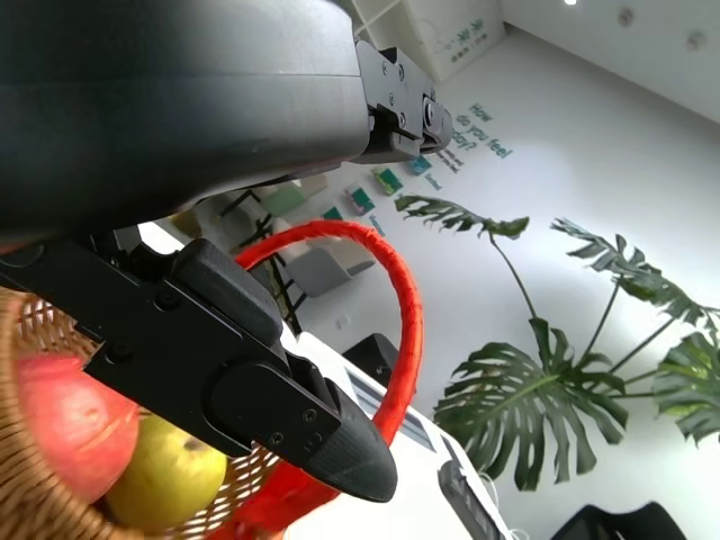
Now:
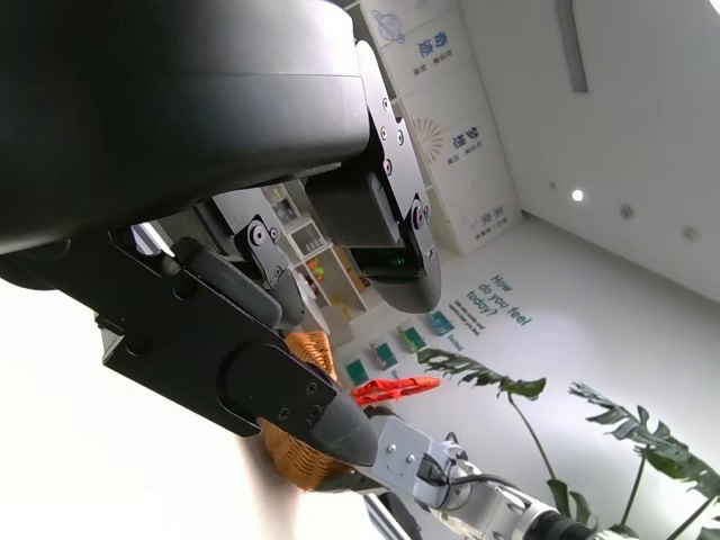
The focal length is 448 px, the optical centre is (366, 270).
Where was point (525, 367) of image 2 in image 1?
[505, 203]
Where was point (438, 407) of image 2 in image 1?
[418, 249]
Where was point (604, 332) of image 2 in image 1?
[587, 160]
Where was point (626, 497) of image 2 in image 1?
[596, 322]
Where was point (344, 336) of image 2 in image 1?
[317, 185]
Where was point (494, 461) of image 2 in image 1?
[476, 299]
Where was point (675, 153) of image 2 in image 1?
out of view
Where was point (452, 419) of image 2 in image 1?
[433, 259]
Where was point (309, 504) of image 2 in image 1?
hidden
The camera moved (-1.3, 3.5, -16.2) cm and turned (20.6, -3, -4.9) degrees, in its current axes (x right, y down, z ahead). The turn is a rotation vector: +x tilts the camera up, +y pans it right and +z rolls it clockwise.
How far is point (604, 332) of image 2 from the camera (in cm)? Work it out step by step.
Match in image 1: (587, 160)
Lens distortion: small
With the camera's turn undone = (587, 160) rotated by (-20.6, 3, 4.9) degrees = (615, 343)
Disparity in x = 615 - 604 = 11 px
Pixels from centre = 615 - 366 = 249 px
Depth = (focal length × move right - pixels from centre × move ahead) / disparity = (448 × (-1.3) - 249 × (-16.2)) / 11 = (-582.4 - (-4033.8)) / 11 = 3451.4 / 11 = 313.8 cm
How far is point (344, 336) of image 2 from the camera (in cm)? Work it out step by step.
Match in image 1: (317, 185)
Lens distortion: small
With the camera's turn undone = (317, 185) rotated by (-20.6, 3, 4.9) degrees = (341, 345)
Disparity in y = 345 - 336 = 9 px, too small to triangulate
Depth ≈ 421.2 cm
